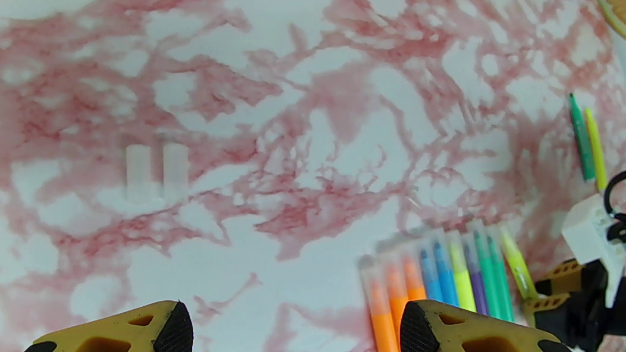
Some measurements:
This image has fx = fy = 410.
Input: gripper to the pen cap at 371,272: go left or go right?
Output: right
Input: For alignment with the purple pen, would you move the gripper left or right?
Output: right
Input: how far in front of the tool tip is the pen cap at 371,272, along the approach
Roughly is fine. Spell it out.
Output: thirteen centimetres
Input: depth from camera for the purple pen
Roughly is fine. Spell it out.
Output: thirty centimetres
